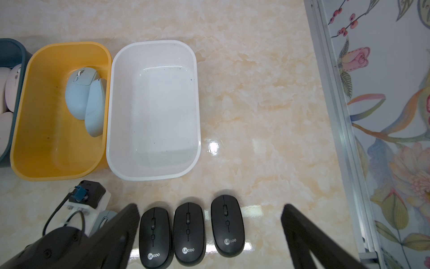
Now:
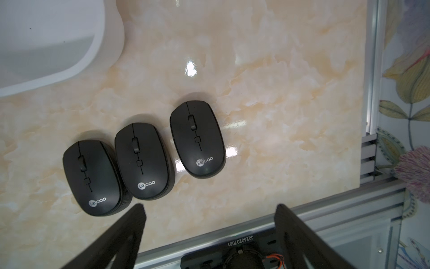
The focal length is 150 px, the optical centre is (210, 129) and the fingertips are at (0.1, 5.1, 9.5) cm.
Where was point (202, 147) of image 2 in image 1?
[230, 229]
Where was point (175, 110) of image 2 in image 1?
[215, 199]
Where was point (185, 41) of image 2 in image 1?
[227, 159]
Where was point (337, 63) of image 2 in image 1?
[323, 187]
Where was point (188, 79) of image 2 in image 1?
[225, 180]
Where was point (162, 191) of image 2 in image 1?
[196, 259]
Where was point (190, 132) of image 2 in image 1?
[223, 216]
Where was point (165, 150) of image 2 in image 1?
[204, 227]
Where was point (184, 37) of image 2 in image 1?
[227, 157]
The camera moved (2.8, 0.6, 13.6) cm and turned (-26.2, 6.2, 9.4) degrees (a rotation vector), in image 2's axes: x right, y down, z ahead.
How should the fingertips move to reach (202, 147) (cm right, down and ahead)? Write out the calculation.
In image 1: (230, 229)
Lens distortion: small, but non-square pixels can throw off triangulation
Depth ≈ 17.7 cm
Right of the camera ≈ -0.9 cm
Down from the camera ≈ 1.9 cm
Offset = (right, down, depth) − fingertips = (-0.9, 1.9, 17.7) − (0.1, 5.1, 9.5) = (-1.0, -3.2, 8.2) cm
Between the fingers? no
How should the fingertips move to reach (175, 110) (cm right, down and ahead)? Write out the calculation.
In image 1: (215, 199)
Lens distortion: small
With the camera's turn undone = (215, 199) rotated by (26.2, -6.2, -9.4) degrees = (204, 126)
Disparity in x = 204 − 175 = 29 px
Pixels from centre = 204 − 210 = -6 px
Depth = (focal length × move right − pixels from centre × move ahead) / disparity = (150 × 2.8 − (-6) × 13.6) / 29 = (420 − (-81.6)) / 29 = 501.6 / 29 = 17.3 cm
Right of the camera ≈ -4.0 cm
Down from the camera ≈ -2.0 cm
Offset = (right, down, depth) − fingertips = (-4.0, -2.0, 17.3) − (0.1, 5.1, 9.5) = (-4.1, -7.1, 7.8) cm
Between the fingers? no
